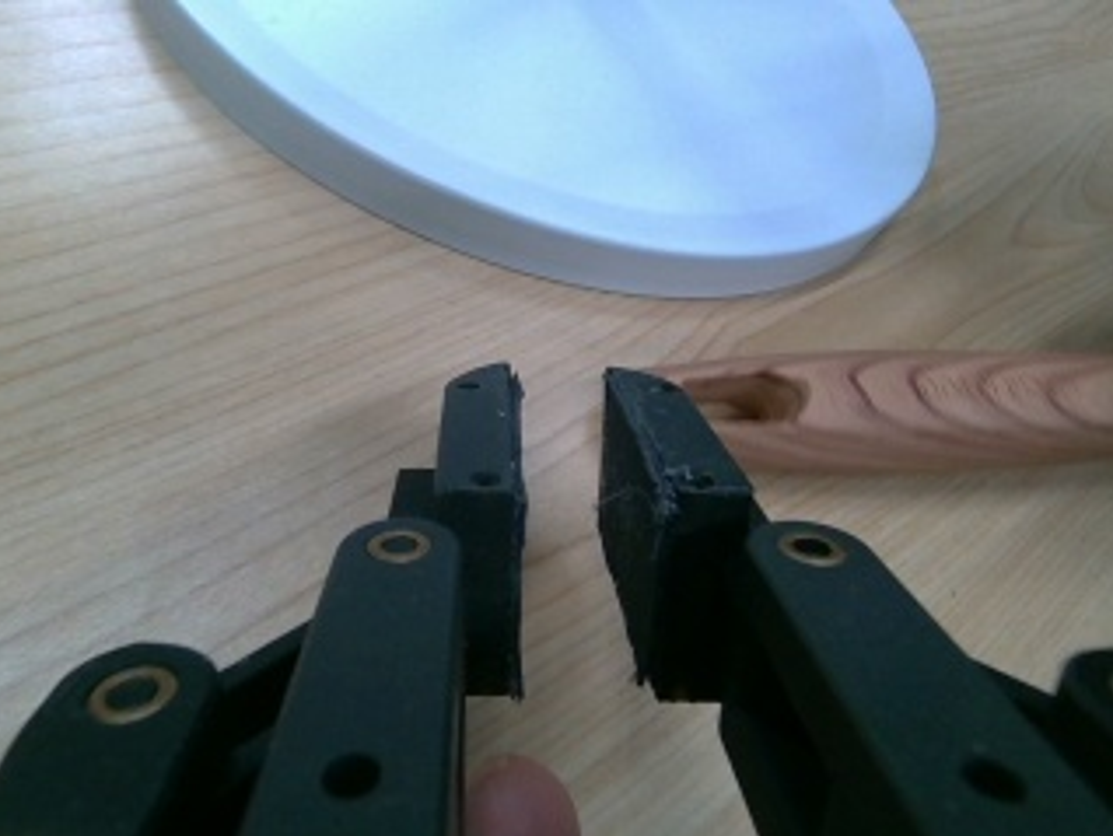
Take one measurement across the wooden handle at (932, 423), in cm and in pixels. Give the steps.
True size ≈ 2.0 cm
Endpoints: (932, 355), (932, 466)
Size in the image = 466 - 355 = 111 px
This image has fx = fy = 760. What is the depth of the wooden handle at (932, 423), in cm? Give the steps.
Depth = focal length · true size / size in the image = 760 · 2.0 / 111 = 13.7 cm
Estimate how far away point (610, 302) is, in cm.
14.3
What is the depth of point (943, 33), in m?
0.25
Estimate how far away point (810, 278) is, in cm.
16.1
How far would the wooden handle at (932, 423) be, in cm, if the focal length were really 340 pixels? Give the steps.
Depth = focal length · true size / size in the image = 340 · 2.0 / 111 = 6.1 cm
